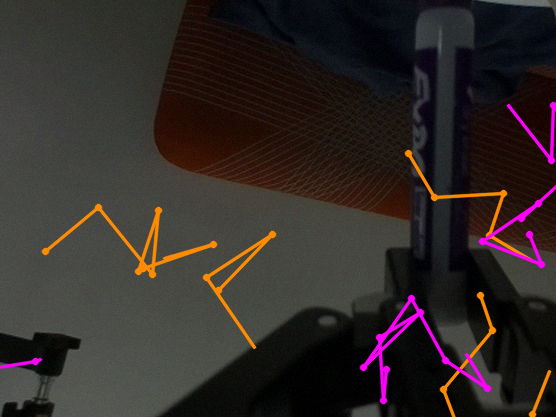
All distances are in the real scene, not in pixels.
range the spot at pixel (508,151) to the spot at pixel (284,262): 53 centimeters.
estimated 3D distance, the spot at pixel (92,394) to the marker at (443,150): 118 centimeters.
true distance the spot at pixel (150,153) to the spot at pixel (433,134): 106 centimeters.
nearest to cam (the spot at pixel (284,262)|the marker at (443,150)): The marker at (443,150).
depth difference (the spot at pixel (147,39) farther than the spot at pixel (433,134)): 100 centimeters.
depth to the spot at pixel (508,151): 107 centimeters.
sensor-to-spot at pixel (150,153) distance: 117 centimeters.
